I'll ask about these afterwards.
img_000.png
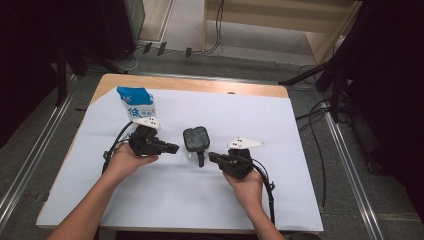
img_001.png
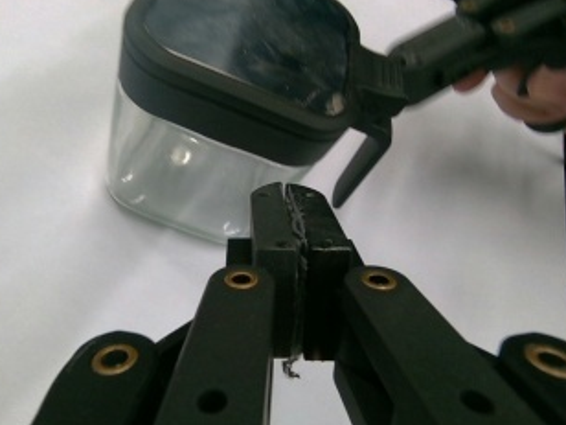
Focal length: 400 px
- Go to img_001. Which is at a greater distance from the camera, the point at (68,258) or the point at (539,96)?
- That's the point at (539,96).
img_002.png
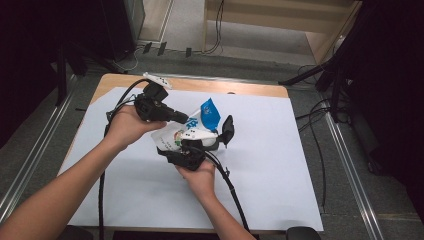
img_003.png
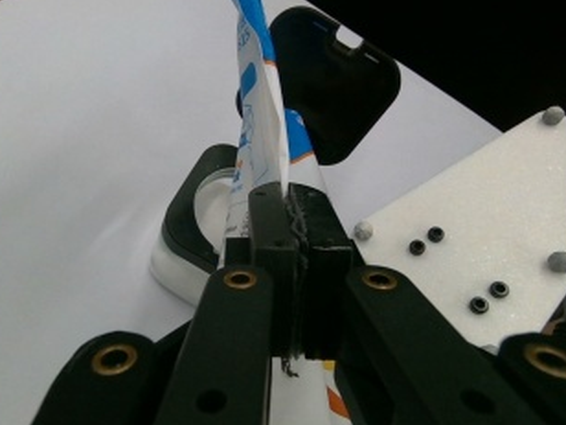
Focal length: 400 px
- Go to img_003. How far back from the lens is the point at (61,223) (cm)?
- The camera is 25.4 centimeters from the point at (61,223).
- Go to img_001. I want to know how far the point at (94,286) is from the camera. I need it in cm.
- That's 14.7 centimeters.
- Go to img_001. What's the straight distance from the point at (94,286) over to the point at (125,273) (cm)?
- I'd say 1.3 centimeters.
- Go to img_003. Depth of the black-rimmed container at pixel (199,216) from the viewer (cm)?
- I'd estimate 20.7 centimeters.
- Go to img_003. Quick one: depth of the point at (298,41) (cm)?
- Its depth is about 19.9 centimeters.
